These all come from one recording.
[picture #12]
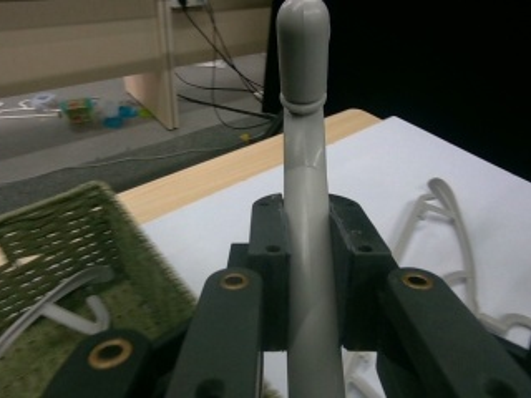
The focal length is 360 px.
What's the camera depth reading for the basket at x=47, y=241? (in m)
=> 0.320
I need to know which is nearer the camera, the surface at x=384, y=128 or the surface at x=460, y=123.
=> surface at x=384, y=128
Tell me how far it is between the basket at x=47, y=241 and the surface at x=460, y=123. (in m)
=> 1.117
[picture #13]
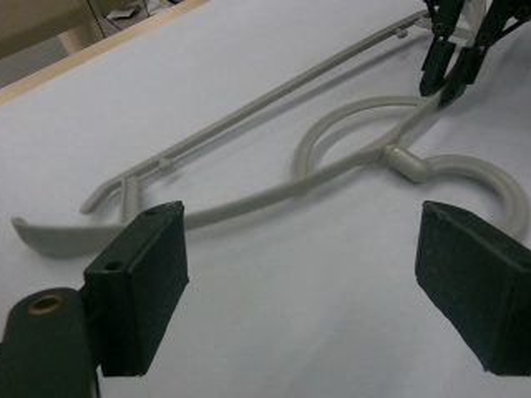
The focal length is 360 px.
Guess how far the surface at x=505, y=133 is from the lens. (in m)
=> 0.236
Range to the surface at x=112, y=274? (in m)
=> 0.067
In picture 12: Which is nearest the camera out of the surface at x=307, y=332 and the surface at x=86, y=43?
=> surface at x=307, y=332
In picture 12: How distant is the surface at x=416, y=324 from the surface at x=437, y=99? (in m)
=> 1.222
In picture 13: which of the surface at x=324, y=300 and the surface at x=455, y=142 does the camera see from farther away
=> surface at x=455, y=142
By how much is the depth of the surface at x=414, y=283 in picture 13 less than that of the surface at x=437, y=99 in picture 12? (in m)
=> 0.942
